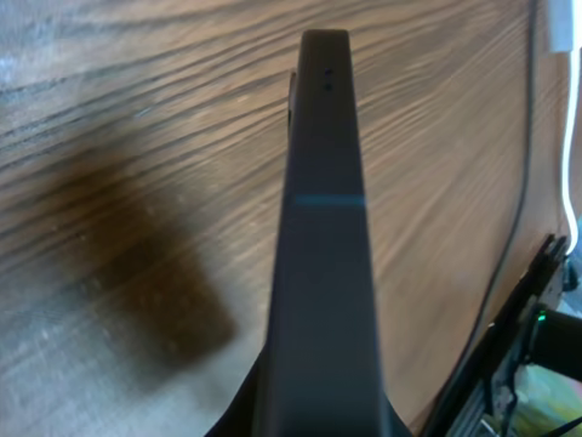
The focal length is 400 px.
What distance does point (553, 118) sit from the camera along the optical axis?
1.417 ft

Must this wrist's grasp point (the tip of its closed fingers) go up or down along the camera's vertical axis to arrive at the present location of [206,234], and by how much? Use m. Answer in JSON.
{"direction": "up", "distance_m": 0.027}

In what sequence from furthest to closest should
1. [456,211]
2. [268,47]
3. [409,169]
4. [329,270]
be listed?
[456,211]
[409,169]
[268,47]
[329,270]

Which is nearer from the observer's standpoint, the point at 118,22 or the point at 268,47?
the point at 118,22

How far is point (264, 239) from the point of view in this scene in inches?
7.33

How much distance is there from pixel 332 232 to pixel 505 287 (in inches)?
16.66

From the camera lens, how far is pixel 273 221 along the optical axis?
188 mm

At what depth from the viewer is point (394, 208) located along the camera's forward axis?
25.5 centimetres

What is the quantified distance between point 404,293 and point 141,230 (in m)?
0.200

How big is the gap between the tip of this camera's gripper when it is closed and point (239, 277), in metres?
0.089

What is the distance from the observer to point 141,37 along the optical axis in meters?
0.134

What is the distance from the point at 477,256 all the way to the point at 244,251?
0.865ft

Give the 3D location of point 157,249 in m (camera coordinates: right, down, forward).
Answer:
(-0.051, 0.012, 0.151)

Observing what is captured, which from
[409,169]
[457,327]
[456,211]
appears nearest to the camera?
[409,169]

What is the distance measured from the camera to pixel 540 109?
0.399m

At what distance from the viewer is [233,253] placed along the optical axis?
17.5 centimetres

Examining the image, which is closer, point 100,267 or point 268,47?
point 100,267

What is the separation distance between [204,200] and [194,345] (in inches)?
2.48

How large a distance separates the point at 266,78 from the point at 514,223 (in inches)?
13.72

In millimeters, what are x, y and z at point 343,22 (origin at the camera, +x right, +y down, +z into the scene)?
(26, -97, 195)

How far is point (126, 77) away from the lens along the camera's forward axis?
133mm

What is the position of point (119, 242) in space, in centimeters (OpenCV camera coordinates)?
(-6.1, 0.8, 14.1)

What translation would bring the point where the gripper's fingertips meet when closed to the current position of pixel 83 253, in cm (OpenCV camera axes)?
(-7.1, -2.2, 3.9)

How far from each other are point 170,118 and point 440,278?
0.254 metres

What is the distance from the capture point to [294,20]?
0.572 ft

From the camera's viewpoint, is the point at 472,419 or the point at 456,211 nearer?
the point at 456,211

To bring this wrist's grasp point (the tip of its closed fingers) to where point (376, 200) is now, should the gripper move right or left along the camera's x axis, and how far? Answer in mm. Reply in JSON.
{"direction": "right", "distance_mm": 52}
